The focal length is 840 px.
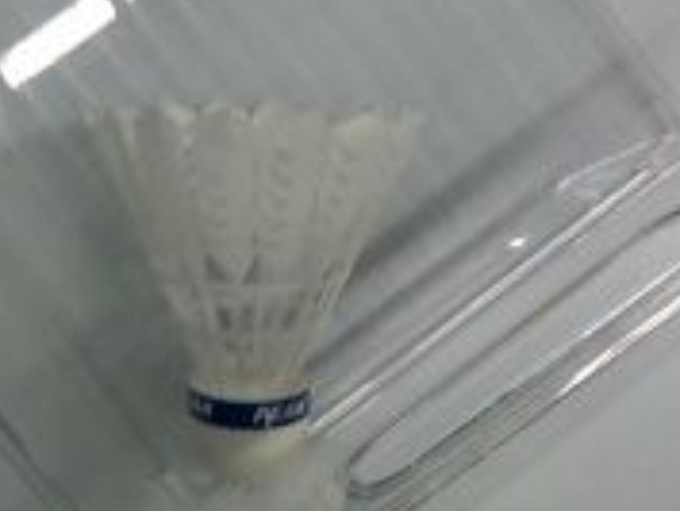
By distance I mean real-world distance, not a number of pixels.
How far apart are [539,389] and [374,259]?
5.0 centimetres

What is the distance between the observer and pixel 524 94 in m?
0.207

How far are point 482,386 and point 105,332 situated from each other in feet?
0.292

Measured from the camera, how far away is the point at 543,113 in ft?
0.679

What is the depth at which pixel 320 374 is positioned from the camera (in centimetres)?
19.5

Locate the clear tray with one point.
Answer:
[658,36]

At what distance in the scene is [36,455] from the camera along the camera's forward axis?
0.183m

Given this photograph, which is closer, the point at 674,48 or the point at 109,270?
the point at 109,270

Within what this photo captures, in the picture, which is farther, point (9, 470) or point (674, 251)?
point (674, 251)

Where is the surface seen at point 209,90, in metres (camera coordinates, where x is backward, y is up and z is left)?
(-0.194, 0.038, 0.031)

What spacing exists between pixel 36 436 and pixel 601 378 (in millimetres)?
133

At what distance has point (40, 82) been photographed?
7.38 inches

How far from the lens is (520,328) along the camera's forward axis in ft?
0.668

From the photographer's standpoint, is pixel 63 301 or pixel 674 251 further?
pixel 674 251

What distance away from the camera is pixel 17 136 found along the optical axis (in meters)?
0.186

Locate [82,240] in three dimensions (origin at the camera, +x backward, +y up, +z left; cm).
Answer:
(-18.7, 0.4, 6.0)

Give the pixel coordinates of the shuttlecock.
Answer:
(255, 286)

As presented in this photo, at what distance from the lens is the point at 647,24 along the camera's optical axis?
0.213m
